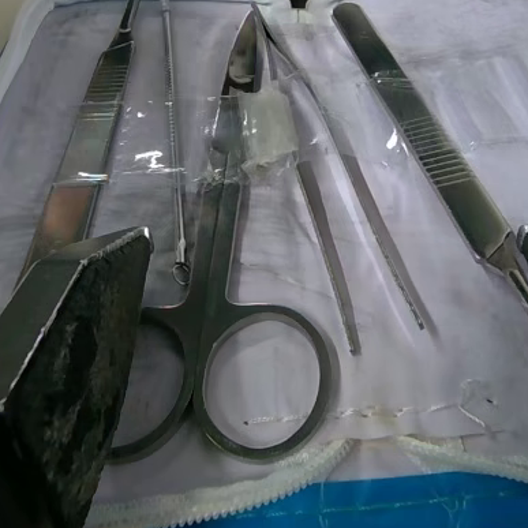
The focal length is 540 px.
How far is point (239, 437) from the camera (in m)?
0.08
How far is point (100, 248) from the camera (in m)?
0.08
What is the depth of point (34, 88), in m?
0.13
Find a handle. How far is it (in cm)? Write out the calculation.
Location: (243, 317)
Opposite edges: (236, 454), (290, 310)
Apparent size = √((290 - 236)² + (454 - 310)²) = 154 px
Actual size ≈ 2.5 cm
Distance = focal length · actual size / apparent size = 540 · 2.5 / 154 = 8.8 cm
